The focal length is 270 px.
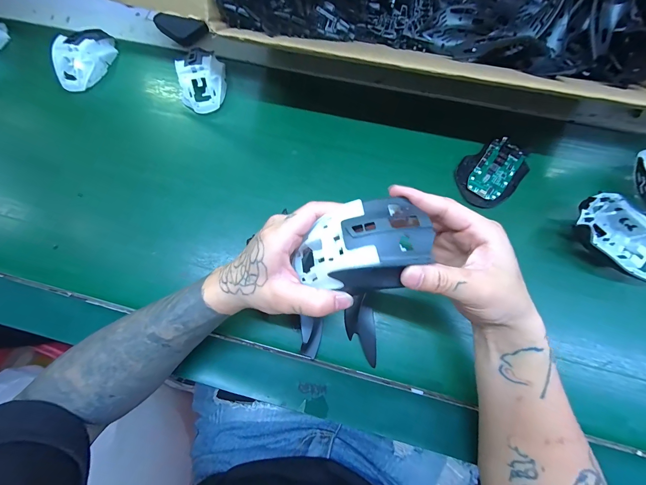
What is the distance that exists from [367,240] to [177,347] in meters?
0.207

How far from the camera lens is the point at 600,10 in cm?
29.8

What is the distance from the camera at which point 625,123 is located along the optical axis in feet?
1.273

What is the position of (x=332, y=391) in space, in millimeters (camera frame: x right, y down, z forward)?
(10, 165, 302)

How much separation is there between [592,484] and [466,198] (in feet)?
0.932

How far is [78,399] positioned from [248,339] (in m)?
0.153

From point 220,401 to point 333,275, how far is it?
34.5 cm

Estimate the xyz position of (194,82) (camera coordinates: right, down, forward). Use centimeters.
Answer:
(-18.7, -23.2, 39.9)

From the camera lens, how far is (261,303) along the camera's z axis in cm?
22.3

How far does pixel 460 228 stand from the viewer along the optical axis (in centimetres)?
21.3

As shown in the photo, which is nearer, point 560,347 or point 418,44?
point 560,347

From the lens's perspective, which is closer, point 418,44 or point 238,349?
point 238,349

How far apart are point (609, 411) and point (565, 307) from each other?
0.368ft

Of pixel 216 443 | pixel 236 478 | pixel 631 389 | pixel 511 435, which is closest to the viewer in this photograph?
pixel 511 435

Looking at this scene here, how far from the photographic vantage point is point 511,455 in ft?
0.746

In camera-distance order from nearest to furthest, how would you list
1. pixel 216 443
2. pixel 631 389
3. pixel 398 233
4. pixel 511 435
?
pixel 398 233 → pixel 511 435 → pixel 631 389 → pixel 216 443

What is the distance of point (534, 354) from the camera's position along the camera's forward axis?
21.4cm

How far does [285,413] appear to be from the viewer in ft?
1.353

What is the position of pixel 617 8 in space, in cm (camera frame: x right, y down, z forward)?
(31.7, -25.2, 29.5)

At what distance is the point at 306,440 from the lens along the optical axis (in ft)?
1.264

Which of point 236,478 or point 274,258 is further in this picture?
point 236,478

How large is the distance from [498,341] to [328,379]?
17.5 centimetres

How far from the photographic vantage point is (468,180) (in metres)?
0.362
